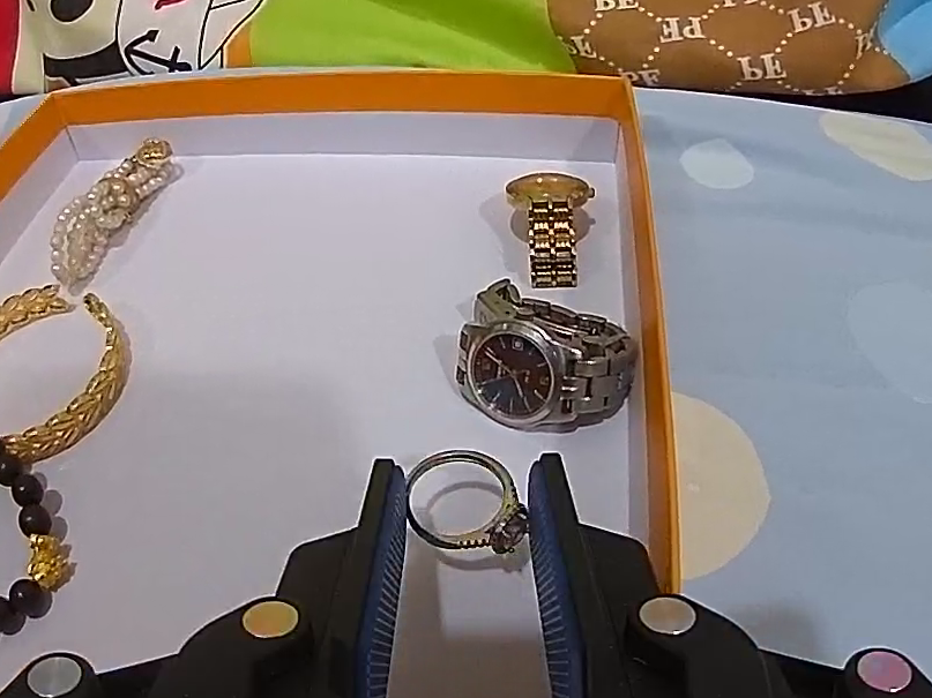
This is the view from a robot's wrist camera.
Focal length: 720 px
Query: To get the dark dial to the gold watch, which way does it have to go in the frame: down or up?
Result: up
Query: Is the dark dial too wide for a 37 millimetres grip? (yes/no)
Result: no
